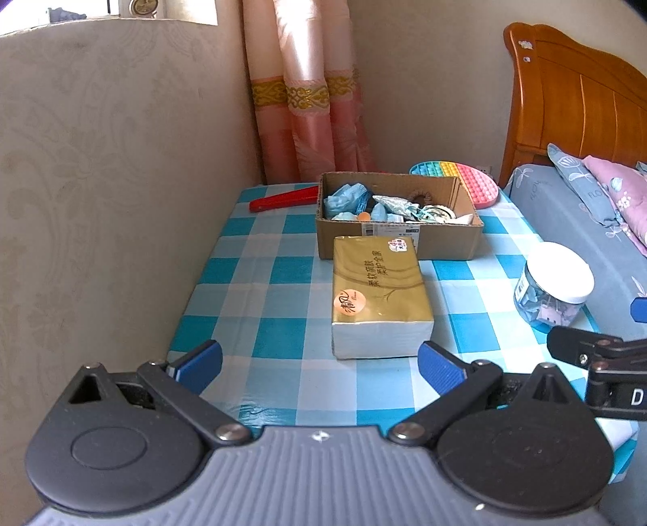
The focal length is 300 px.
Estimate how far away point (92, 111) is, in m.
0.176
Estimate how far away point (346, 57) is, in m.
0.571
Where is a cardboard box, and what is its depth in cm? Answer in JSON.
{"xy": [436, 242], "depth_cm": 38.2}
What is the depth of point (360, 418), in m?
0.253
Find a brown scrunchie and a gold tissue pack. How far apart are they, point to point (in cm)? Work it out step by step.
Brown scrunchie: pixel (416, 194), depth ≈ 46.8 cm
Gold tissue pack: pixel (383, 317), depth ≈ 26.5 cm
Offset in the image plane ≈ 19.7 cm
Depth offset = 46.8 − 26.5 = 20.3 cm
Total distance = √(offset in the image plane² + depth offset²) = √(19.7² + 20.3²) = 28.3 cm
